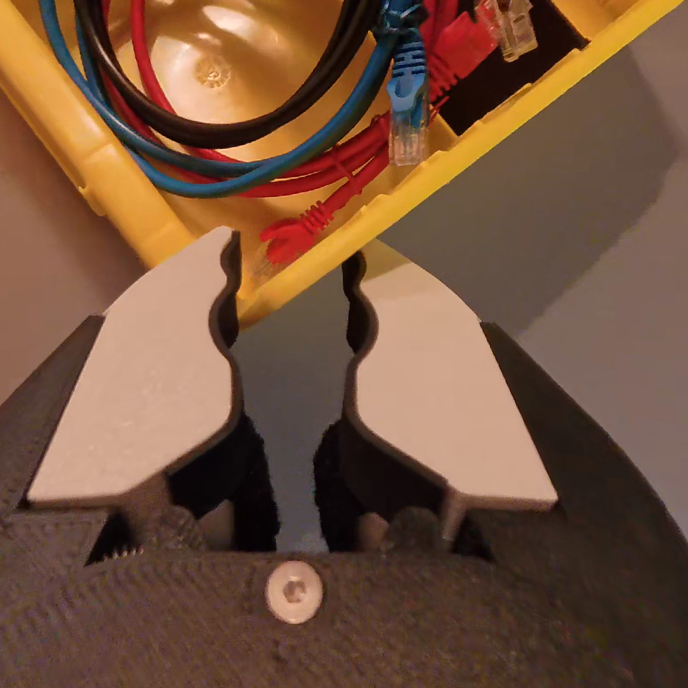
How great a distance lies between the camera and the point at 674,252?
247 millimetres

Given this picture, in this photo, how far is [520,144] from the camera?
0.754ft

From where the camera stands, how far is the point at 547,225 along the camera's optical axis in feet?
0.755

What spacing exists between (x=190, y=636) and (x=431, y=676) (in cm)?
2.3

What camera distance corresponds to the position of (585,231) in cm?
23.5

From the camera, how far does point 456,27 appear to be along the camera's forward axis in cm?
13.6

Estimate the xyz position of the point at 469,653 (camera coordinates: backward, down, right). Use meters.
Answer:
(-0.053, 0.029, 0.011)

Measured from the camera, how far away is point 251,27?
0.192 meters

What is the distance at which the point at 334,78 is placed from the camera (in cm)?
13.7

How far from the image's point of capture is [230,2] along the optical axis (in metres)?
0.190

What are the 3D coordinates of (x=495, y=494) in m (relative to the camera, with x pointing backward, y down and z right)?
(-0.071, 0.019, 0.020)

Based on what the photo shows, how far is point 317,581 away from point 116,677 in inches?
0.82

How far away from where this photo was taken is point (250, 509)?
186mm

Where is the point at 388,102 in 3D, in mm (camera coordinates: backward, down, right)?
(-208, -114, 20)
